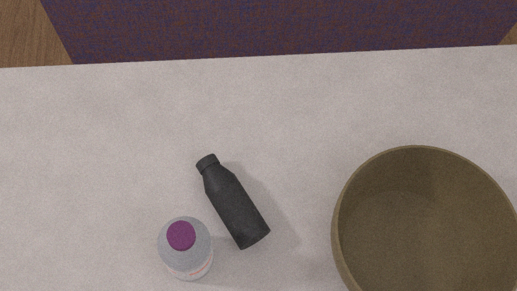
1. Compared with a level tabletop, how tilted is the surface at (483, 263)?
approximately 65 degrees
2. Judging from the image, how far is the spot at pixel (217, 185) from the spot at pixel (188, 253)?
approximately 12.1 cm
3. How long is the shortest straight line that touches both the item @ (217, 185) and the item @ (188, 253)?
approximately 2.7 cm
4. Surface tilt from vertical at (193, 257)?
approximately 33 degrees
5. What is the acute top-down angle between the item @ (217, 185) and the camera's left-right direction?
approximately 57 degrees
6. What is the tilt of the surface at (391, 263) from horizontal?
approximately 0 degrees
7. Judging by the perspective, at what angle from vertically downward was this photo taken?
approximately 23 degrees
